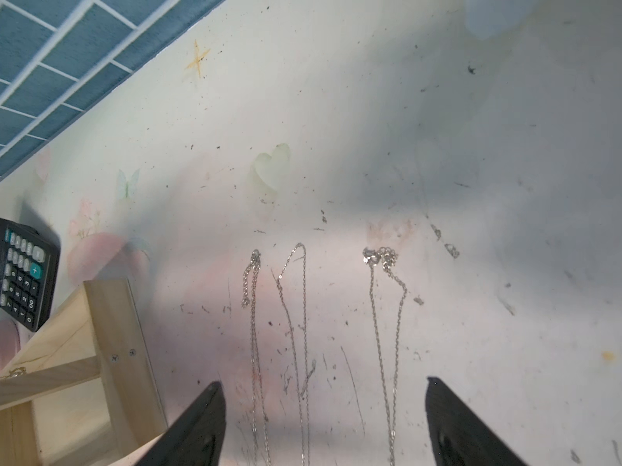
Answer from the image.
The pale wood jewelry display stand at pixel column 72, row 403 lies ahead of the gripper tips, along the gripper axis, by 5.6 inches.
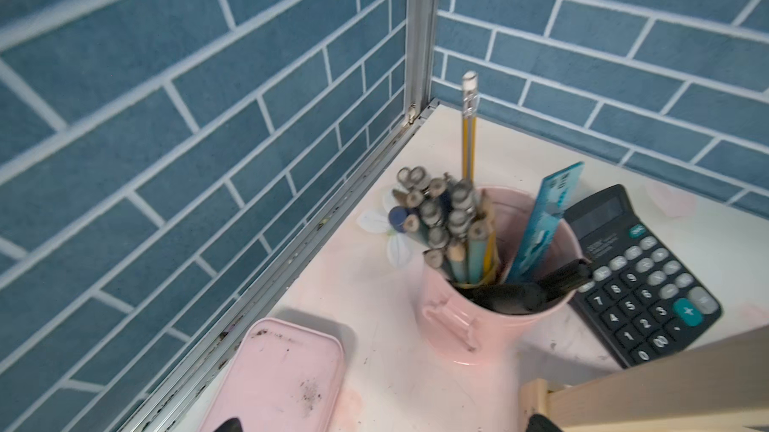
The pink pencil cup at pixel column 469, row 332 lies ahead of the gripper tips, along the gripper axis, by 3.1 inches.
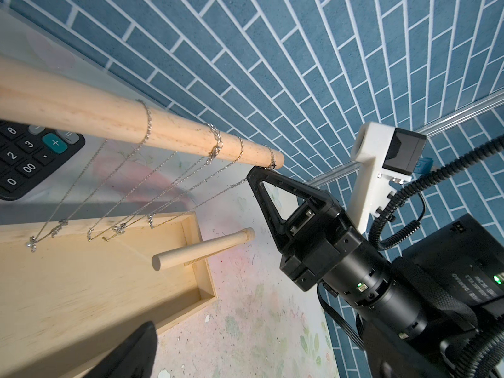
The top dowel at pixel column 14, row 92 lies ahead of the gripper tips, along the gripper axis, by 0.4 inches.
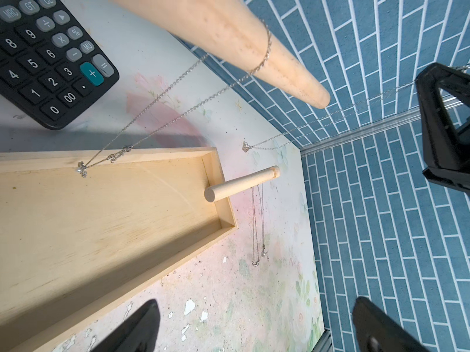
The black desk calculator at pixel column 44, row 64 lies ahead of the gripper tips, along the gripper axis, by 6.7 inches.
